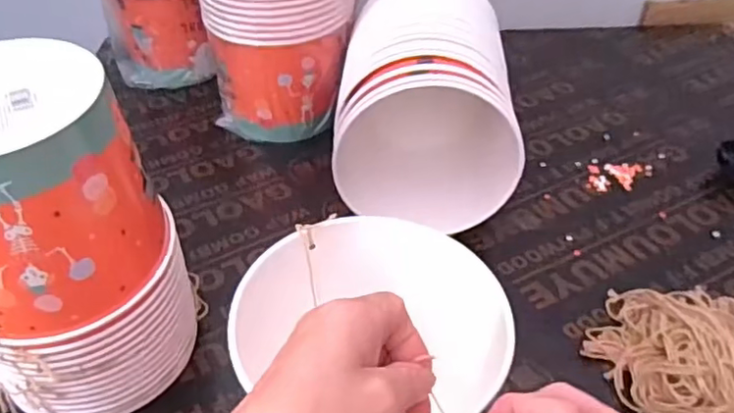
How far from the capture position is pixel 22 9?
4.329 ft

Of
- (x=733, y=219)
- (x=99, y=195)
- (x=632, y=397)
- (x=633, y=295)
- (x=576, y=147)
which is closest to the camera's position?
(x=99, y=195)

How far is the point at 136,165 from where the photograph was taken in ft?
1.28

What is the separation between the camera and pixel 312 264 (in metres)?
0.41

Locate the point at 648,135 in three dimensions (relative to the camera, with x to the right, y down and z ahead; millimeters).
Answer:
(315, -79, 744)

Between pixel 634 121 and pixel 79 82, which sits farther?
pixel 634 121

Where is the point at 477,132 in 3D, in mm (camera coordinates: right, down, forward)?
(114, -77, 676)

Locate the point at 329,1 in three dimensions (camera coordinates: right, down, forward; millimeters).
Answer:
(-40, -205, 627)

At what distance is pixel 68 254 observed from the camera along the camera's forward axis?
13.69 inches

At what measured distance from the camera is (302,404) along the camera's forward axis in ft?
0.85

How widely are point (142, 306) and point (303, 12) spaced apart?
0.34 meters

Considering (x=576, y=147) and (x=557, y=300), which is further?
(x=576, y=147)

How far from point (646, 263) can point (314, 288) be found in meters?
0.34

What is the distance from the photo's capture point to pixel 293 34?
0.63 metres

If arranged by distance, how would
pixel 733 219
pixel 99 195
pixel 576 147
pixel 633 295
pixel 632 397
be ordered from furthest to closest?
pixel 576 147 > pixel 733 219 > pixel 633 295 > pixel 632 397 > pixel 99 195

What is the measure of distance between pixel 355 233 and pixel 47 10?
126.7 cm

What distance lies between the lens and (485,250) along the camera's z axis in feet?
1.96

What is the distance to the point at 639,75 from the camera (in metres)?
0.83

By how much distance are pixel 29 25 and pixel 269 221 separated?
1.06 metres

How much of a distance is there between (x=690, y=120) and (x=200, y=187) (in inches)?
22.96

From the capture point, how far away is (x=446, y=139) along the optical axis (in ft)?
2.25

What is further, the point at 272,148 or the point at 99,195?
the point at 272,148
